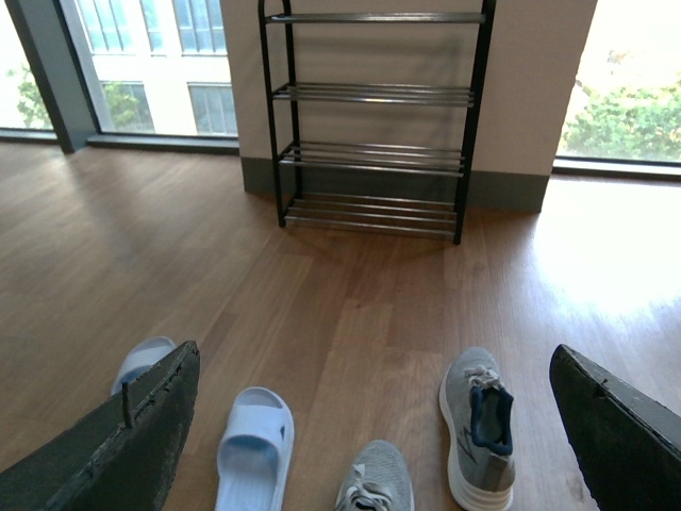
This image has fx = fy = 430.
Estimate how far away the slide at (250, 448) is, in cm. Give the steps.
Real span ≈ 10.1 cm
Edges: (218, 447), (292, 450)
Span in the image = √((292 − 218)² + (450 − 447)²) = 74 px
Depth = focal length × real span / span in the image = 430 × 10.1 / 74 = 58.7 cm
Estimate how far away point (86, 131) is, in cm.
175.3
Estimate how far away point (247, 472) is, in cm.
56.7
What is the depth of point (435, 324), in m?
0.851
